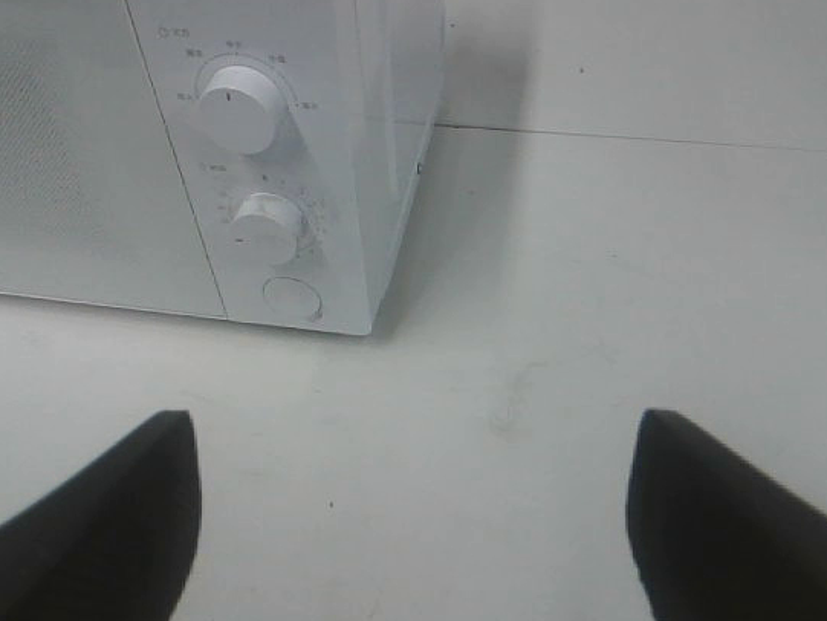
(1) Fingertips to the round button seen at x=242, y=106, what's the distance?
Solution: Roughly 251 mm
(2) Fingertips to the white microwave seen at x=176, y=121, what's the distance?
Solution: Roughly 295 mm
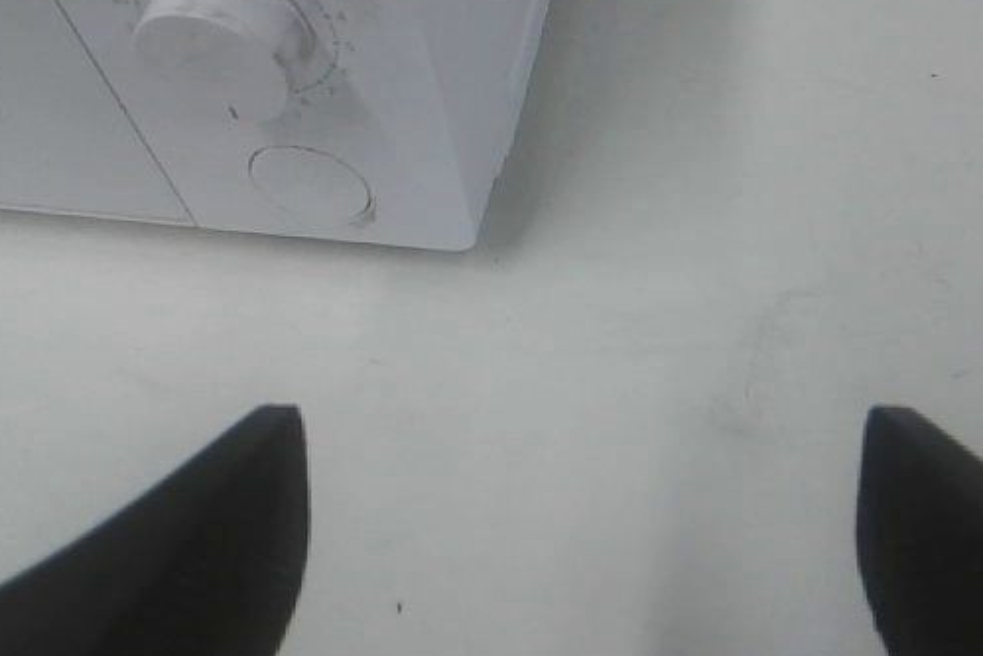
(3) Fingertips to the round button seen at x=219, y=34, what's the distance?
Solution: Roughly 148 mm
